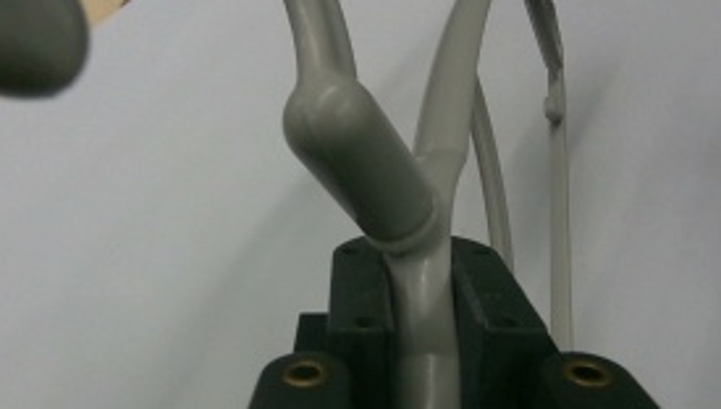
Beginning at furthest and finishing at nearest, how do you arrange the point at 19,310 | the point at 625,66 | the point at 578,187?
the point at 625,66 → the point at 578,187 → the point at 19,310

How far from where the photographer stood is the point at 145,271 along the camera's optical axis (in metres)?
0.280

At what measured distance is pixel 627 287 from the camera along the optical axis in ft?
0.857

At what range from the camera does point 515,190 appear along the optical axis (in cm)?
30.1

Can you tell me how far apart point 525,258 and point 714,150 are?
0.131m

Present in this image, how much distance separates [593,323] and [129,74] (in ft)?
1.034

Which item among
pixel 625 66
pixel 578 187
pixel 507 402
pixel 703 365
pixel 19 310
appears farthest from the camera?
pixel 625 66

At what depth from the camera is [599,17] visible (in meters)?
0.389

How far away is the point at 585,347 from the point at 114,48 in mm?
348

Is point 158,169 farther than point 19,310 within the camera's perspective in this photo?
Yes

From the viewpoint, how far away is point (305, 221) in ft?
0.966

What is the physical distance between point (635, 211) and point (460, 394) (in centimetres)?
24.3

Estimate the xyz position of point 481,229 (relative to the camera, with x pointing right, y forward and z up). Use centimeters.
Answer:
(6.0, 28.4, -1.3)

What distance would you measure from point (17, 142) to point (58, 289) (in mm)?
117

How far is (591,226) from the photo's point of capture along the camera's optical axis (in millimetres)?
283

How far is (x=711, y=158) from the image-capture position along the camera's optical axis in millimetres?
307

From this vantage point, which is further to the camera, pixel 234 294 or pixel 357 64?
pixel 357 64

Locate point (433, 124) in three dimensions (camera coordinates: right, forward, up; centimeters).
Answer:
(1.3, 10.5, 1.4)

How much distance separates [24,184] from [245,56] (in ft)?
0.508

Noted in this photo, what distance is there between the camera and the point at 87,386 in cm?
24.4

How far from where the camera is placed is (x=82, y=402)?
23.9 cm

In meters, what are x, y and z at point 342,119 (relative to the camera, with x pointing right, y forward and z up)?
(-0.002, 0.073, 0.011)
